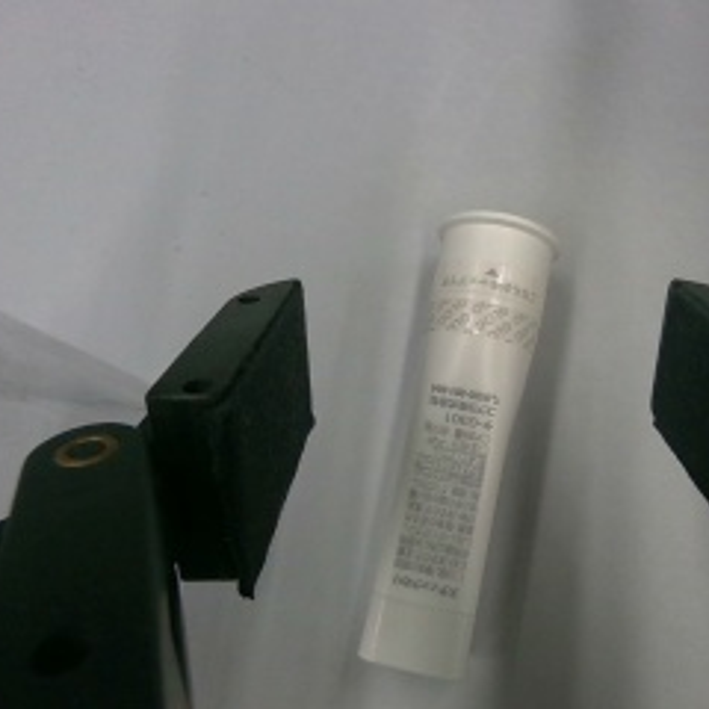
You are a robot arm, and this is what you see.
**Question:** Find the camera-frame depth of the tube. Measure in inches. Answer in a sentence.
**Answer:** The range from the camera to the tube is 5 inches.

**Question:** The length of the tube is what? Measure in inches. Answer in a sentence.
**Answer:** The overall length of the tube works out to 3 inches.

